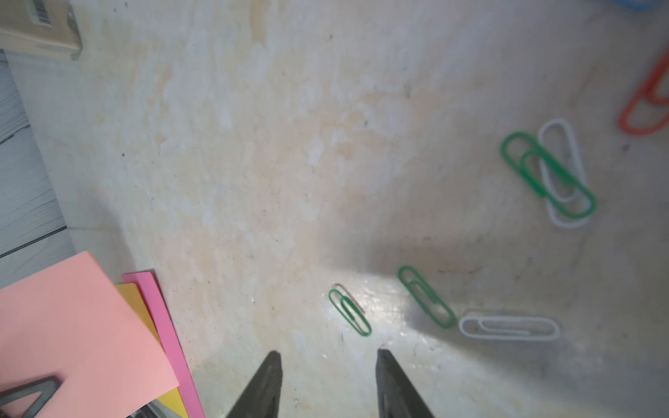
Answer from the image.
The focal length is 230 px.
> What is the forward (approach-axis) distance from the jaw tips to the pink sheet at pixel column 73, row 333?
approximately 13.0 cm
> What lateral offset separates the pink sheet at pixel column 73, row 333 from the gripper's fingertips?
left by 30.8 cm
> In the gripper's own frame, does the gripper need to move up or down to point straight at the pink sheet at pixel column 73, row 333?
down
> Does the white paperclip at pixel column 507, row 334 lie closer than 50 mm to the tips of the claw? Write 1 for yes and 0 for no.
0
